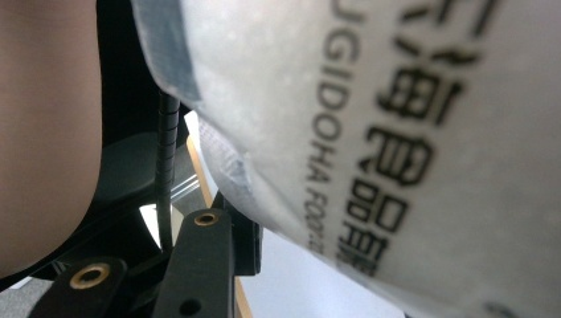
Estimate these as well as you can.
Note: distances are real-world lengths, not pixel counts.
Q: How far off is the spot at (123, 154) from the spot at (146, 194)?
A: 5.9cm
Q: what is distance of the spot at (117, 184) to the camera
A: 24.8cm
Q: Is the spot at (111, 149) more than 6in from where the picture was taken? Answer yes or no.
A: Yes
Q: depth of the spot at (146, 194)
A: 24.6cm
